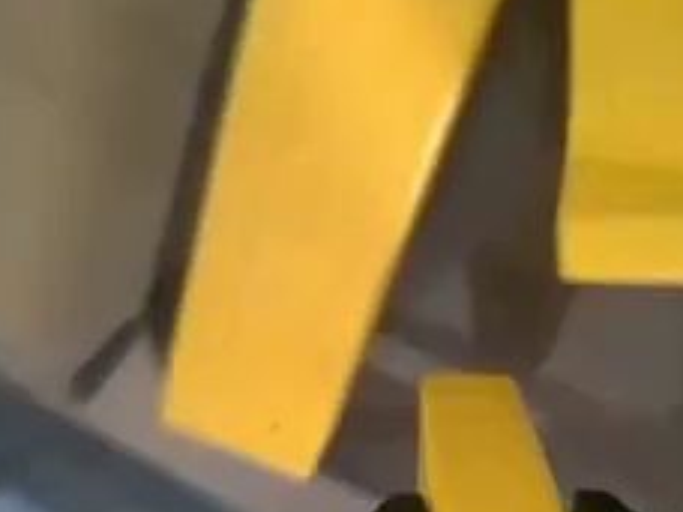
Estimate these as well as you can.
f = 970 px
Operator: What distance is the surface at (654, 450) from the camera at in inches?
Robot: 6.8
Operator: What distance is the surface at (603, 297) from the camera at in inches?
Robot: 6.3
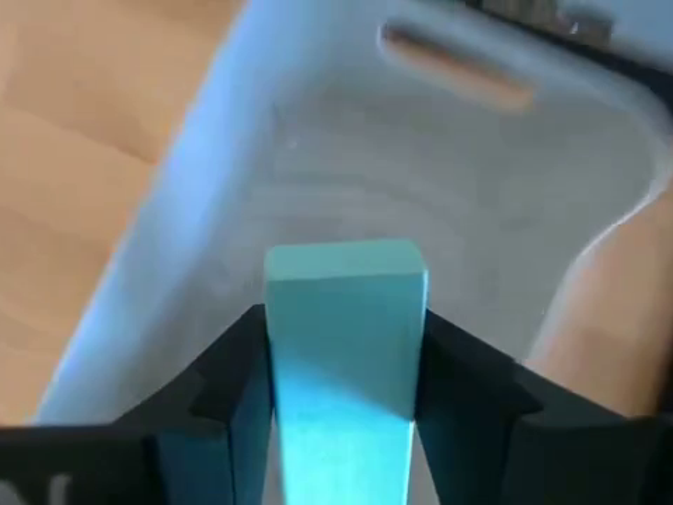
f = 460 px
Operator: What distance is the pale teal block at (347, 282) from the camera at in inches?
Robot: 3.1
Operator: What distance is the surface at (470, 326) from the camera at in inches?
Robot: 7.4
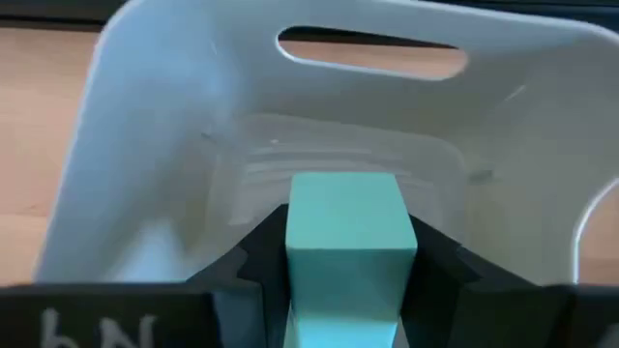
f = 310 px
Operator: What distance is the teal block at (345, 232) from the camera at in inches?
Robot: 3.1
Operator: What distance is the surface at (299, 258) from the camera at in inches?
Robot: 3.0
